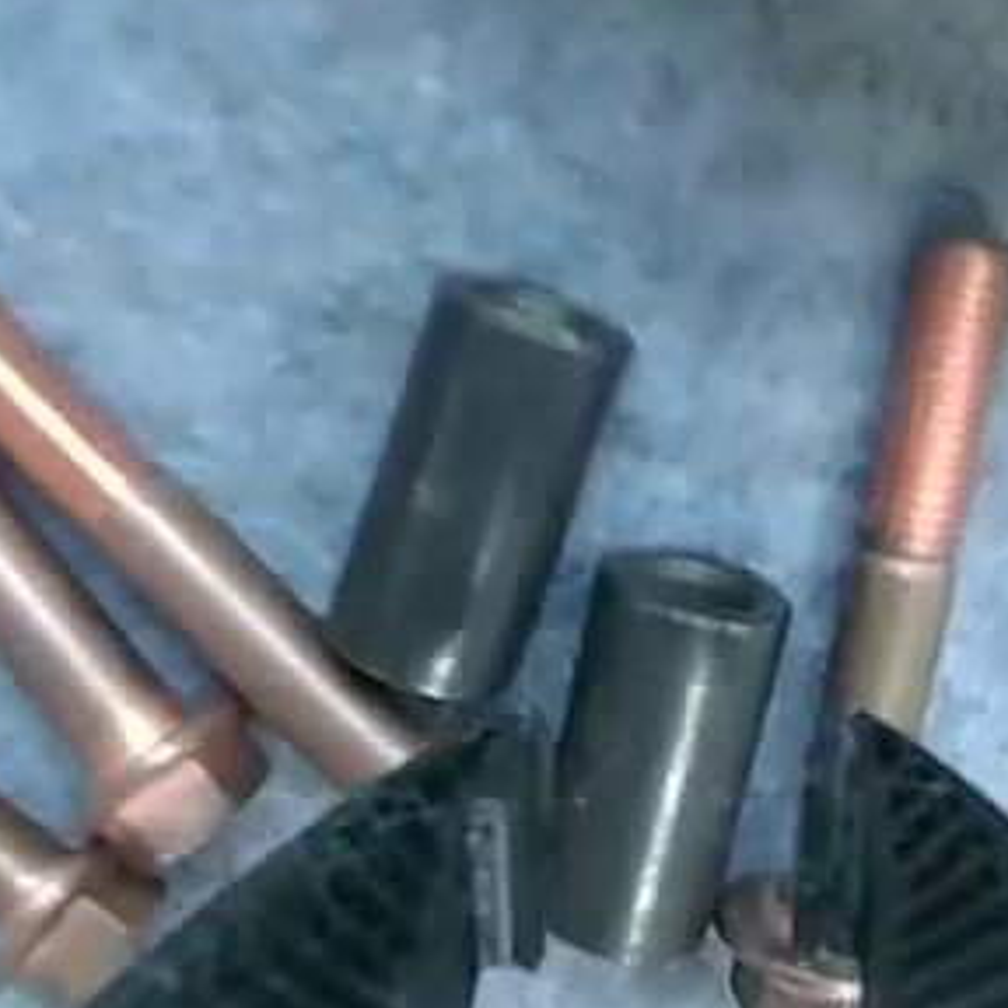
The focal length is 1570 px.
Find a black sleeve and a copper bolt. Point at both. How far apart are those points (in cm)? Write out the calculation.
Black sleeve: pixel (666, 722), depth ≈ 13.7 cm
Copper bolt: pixel (901, 551), depth ≈ 14.1 cm
Difference across the image ≈ 2.6 cm
Depth difference = 14.1 - 13.7 = 0.4 cm
Total distance = √(difference across the image² + depth difference²) = √(2.6² + 0.4²) = 2.6 cm
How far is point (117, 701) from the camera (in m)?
0.147
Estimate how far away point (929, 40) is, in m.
0.139
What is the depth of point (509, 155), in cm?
14.2
